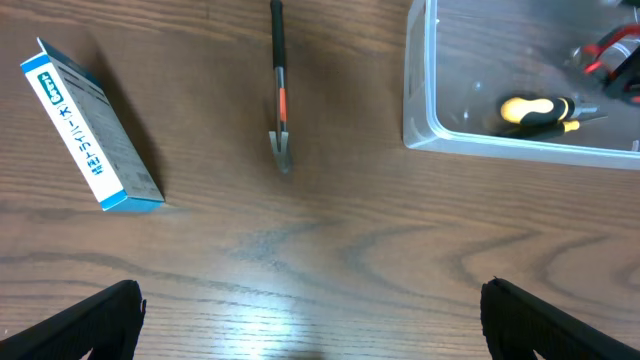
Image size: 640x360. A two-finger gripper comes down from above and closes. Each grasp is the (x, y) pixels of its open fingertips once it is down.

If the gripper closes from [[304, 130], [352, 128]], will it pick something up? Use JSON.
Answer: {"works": false, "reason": "misses"}

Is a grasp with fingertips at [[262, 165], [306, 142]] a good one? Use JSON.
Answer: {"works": true}

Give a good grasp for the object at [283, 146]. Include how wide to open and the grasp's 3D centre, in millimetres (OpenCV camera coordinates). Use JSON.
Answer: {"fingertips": [[260, 153], [300, 152]], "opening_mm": 37, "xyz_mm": [-39, -26, 304]}

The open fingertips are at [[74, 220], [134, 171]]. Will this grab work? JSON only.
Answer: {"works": false, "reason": "off_balance"}

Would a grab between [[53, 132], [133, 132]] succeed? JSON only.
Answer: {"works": true}

